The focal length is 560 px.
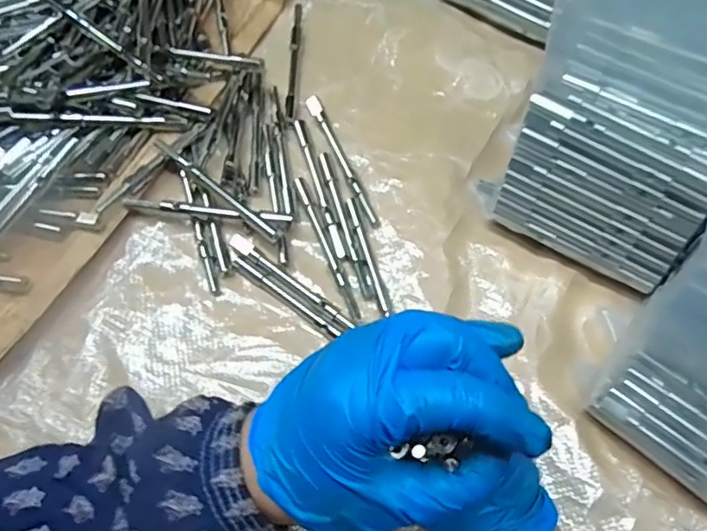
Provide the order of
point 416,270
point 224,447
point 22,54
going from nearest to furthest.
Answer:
point 224,447
point 416,270
point 22,54

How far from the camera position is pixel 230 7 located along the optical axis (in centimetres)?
48.1

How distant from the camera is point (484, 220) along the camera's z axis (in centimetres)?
39.7

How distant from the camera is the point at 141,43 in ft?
1.39

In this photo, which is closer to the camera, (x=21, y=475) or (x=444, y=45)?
(x=21, y=475)

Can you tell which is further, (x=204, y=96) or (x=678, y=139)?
(x=204, y=96)

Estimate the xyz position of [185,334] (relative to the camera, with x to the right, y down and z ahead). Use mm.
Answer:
(-106, 45, 360)

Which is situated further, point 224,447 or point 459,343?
point 224,447

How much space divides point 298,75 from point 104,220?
0.586 feet

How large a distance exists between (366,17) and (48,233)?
28.7 centimetres

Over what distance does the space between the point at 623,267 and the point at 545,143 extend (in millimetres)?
94

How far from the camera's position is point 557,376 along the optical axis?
1.118 feet

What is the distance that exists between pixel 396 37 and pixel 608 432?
12.96 inches

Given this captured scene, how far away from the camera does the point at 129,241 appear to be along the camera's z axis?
39.3 cm

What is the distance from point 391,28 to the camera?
46.5 centimetres

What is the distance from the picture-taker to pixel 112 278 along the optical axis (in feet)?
1.25

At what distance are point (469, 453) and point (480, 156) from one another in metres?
0.26

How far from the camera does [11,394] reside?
34.5cm

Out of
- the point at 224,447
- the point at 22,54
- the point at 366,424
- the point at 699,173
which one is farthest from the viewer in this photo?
the point at 22,54

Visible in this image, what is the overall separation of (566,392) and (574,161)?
0.14 meters

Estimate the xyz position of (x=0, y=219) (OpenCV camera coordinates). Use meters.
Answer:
(-0.233, -0.028, 0.390)

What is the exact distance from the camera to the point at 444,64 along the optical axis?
1.462ft

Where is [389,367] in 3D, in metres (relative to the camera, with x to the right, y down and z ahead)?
(0.013, 0.035, 0.190)
